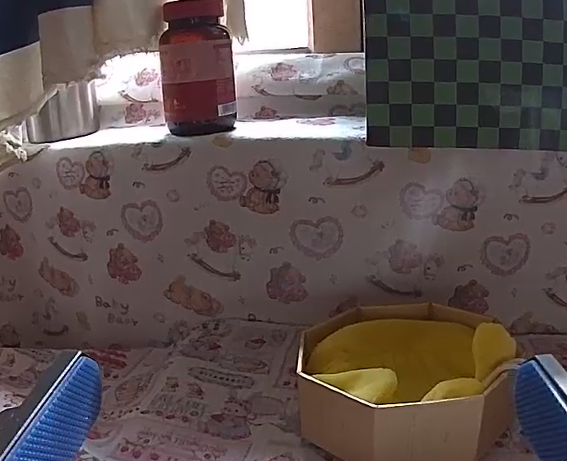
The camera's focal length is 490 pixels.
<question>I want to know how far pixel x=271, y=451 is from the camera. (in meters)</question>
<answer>0.245 m</answer>
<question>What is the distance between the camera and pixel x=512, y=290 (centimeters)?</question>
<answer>32.5 cm</answer>
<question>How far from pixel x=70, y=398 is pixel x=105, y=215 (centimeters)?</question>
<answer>29.4 cm</answer>
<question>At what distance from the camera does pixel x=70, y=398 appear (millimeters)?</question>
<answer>94 mm</answer>
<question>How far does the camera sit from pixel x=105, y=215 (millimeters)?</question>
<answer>368 mm</answer>
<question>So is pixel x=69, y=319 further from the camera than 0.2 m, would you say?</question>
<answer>Yep</answer>
